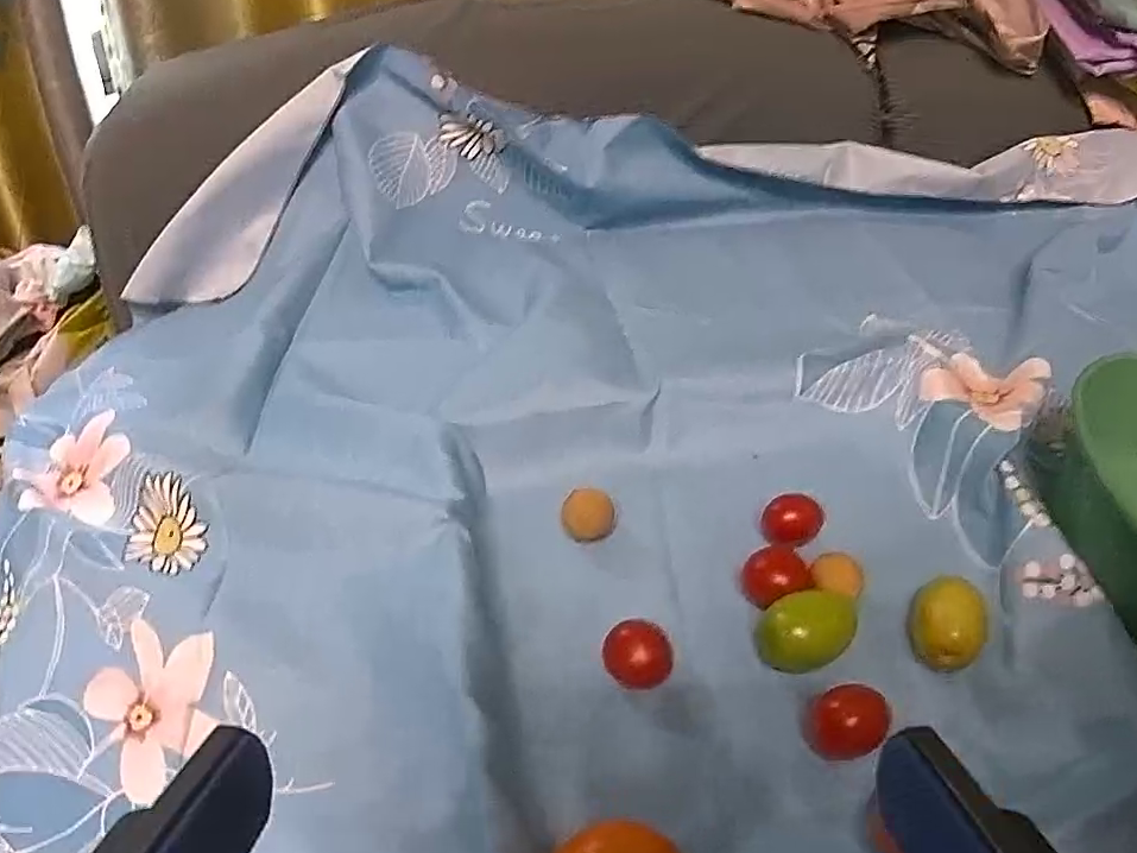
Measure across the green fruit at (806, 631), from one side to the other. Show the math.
Physical span: about 3.3 cm
Edge pixels: (806, 591), (806, 671)
Apparent span = 671 - 591 = 80 px
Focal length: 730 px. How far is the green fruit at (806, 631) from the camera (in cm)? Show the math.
Depth = focal length * physical span / apparent span = 730 * 3.3 / 80 = 30.1 cm
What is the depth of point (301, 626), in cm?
31.3
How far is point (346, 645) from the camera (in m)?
0.307
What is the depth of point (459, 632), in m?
0.281
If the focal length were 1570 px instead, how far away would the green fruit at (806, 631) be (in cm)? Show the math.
Depth = focal length * physical span / apparent span = 1570 * 3.3 / 80 = 64.8 cm
